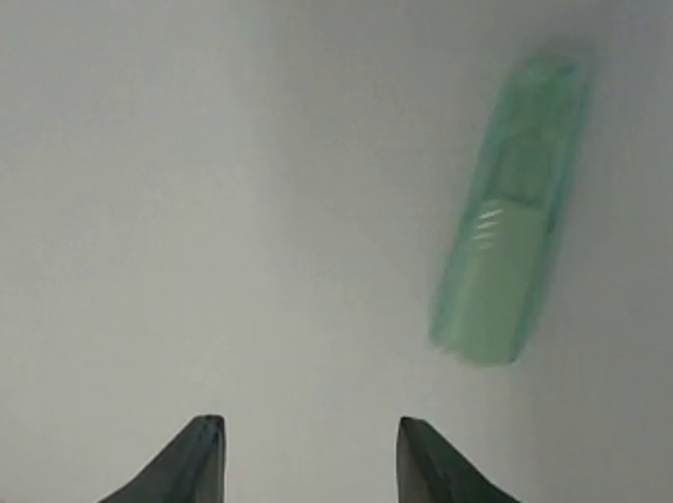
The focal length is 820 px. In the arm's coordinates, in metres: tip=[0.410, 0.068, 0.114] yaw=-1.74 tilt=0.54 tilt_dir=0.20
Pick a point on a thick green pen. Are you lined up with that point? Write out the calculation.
Thick green pen: at (493, 283)
Going straight down, the gripper lands at: (390, 261)
Error right in the picture ≈ 0.030 m
Error up in the picture ≈ -0.006 m
Picture right, in the arm's axes = (cos(yaw), sin(yaw)) = (cos(-1.74), sin(-1.74)) = (-0.168, -0.986)
Picture up, in the arm's axes = (-sin(yaw), cos(yaw)) = (0.986, -0.168)
Move = error right * picture right + error up * picture up = 0.030 * (-0.168, -0.986) + (-0.006) * (0.986, -0.168) = (-0.011, -0.029) m
Goal = tip + move = (0.410, 0.068) + (-0.011, -0.029) = (0.399, 0.039) m
Distance to move = sqrt((-0.011)^2 + (-0.029)^2) = 0.031 m
Lined up (within 0.02 m)? 0.031 >= 0.02, so no
